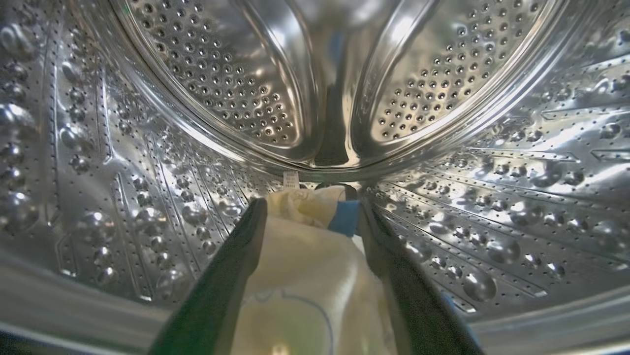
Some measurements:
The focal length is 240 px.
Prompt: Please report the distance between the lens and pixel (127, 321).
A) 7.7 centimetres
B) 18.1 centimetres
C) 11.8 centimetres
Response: C

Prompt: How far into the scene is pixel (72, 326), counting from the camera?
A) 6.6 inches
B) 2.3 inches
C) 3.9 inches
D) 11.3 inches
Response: C

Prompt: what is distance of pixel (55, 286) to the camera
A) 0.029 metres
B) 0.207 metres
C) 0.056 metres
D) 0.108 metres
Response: D

